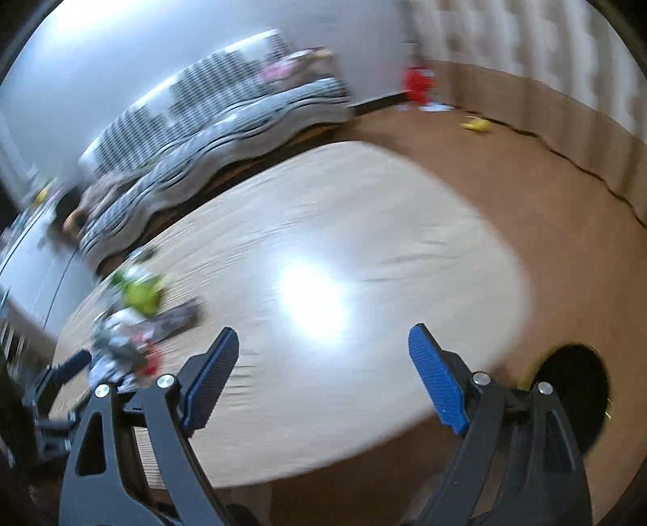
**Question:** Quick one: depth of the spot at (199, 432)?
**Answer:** 19.6cm

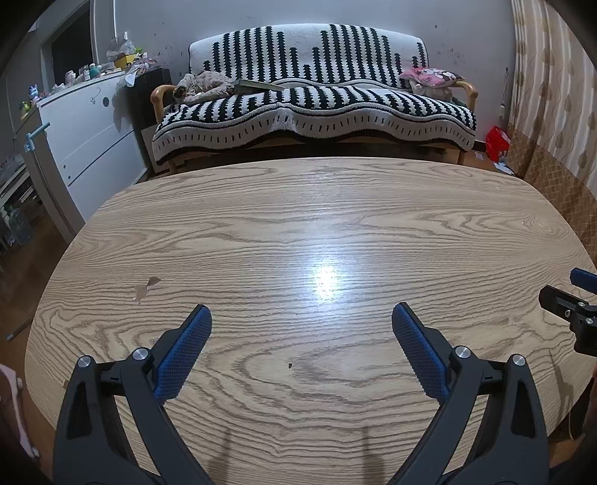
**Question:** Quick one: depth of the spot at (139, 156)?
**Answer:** 126.1cm

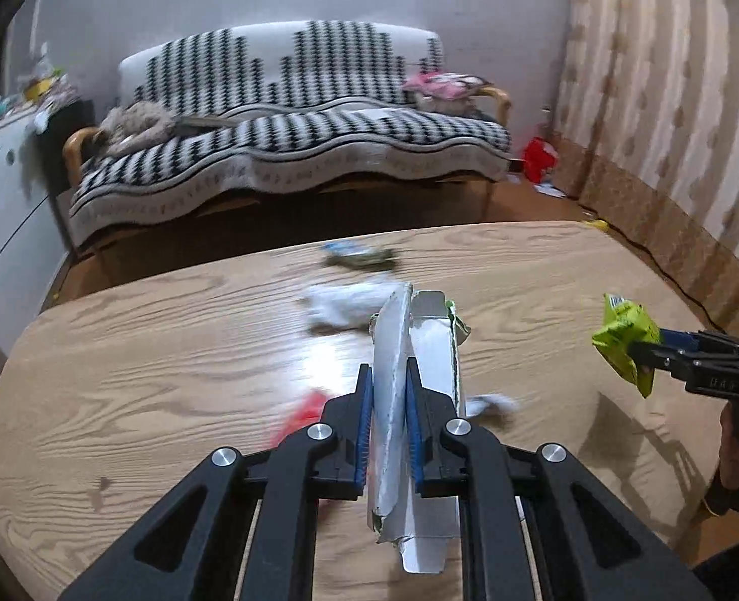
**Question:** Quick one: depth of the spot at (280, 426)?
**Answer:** 23.2cm

